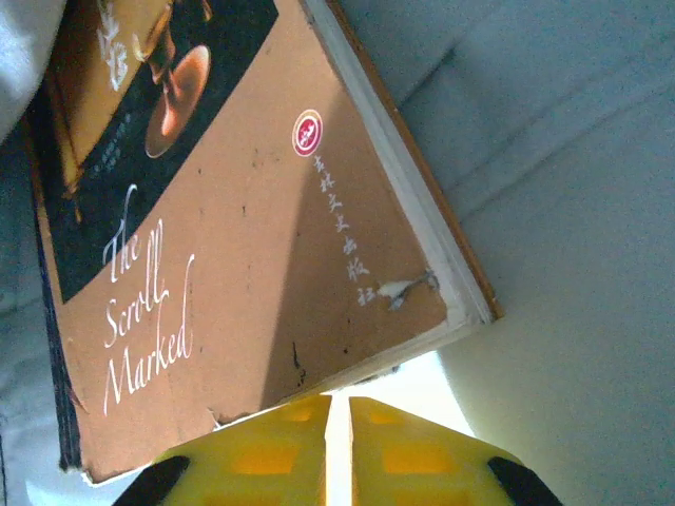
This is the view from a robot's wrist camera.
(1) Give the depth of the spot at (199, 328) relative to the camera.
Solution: Depth: 16.3cm.
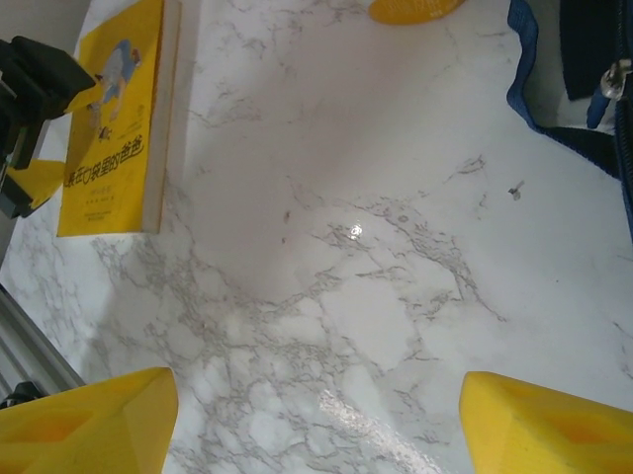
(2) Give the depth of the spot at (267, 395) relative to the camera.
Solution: Depth: 24.5cm.
